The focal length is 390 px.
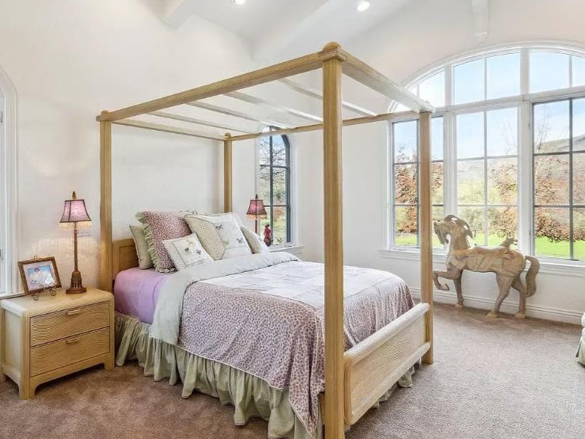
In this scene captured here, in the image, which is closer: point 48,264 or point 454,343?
point 48,264

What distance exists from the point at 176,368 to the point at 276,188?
2.94 meters

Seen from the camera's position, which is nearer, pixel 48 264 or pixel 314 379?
pixel 314 379

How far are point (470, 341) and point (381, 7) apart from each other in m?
3.69

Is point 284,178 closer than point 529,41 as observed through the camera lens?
No

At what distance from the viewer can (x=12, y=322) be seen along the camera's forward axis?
234cm

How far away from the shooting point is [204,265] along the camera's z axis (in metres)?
2.81

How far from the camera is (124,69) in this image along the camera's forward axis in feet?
10.6

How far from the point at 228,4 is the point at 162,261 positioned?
9.04 feet

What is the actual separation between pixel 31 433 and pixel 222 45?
153 inches

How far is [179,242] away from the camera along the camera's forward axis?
2960 mm

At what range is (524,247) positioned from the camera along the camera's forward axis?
4.49 metres

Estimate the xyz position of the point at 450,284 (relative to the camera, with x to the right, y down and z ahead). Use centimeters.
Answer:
(177, 74, 485)

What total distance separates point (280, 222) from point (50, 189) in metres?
2.93

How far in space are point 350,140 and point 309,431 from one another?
3.92 meters

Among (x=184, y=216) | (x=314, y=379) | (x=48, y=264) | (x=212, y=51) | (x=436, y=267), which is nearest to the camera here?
(x=314, y=379)

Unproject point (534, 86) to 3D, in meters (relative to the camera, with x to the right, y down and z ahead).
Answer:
(2.43, -1.37, 4.35)

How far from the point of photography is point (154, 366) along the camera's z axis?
2.64 meters

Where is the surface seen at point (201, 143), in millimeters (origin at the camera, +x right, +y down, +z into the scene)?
(-994, -821, 4049)

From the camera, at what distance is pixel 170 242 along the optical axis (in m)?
2.93

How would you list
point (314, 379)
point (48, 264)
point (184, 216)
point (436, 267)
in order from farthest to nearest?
point (436, 267) > point (184, 216) > point (48, 264) > point (314, 379)

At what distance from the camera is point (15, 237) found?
2.53 meters

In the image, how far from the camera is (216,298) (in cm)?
237
